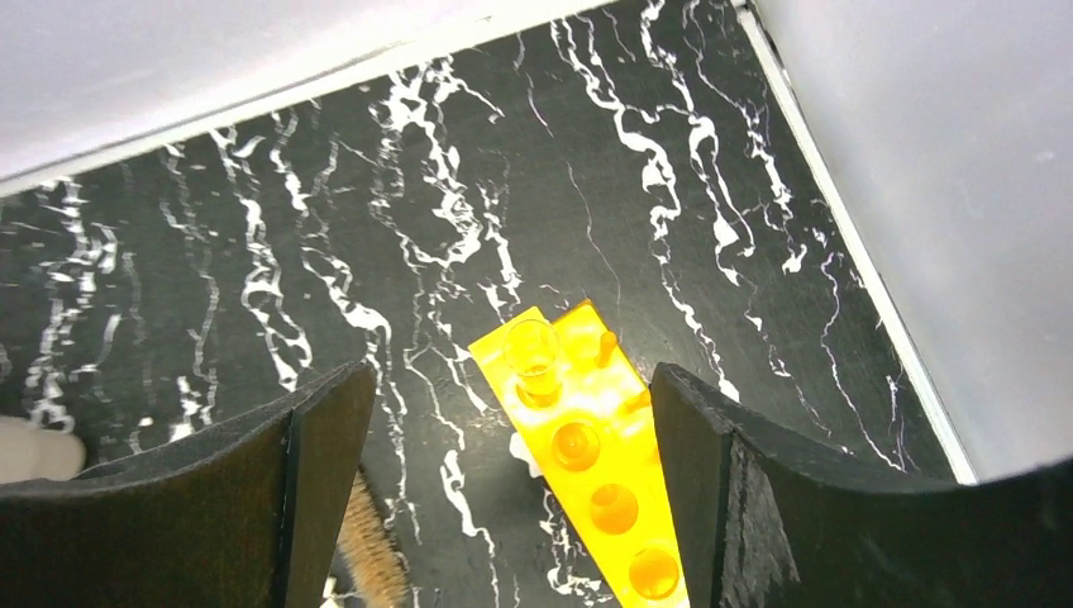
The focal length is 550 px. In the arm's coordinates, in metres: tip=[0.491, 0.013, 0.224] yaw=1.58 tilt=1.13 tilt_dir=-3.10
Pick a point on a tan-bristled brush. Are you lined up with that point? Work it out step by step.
Tan-bristled brush: pixel (377, 573)
Where the gripper would land, going straight down: (538, 407)
Offset right in the picture ≈ -0.099 m
Offset up in the picture ≈ -0.086 m
Picture right, in the arm's axes = (cos(yaw), sin(yaw)) = (cos(1.58), sin(1.58)) = (-0.009, 1.000)
Picture up, in the arm's axes = (-sin(yaw), cos(yaw)) = (-1.000, -0.009)
Move = offset right · picture right + offset up · picture up = -0.099 · (-0.009, 1.000) + (-0.086) · (-1.000, -0.009) = (0.087, -0.098) m
Goal = tip + move = (0.491, 0.013) + (0.087, -0.098) = (0.578, -0.085) m
Length of the move = √(0.087² + (-0.098)²) = 0.131 m
Lined up (within 0.02 m)? 0.131 ≥ 0.02, so no
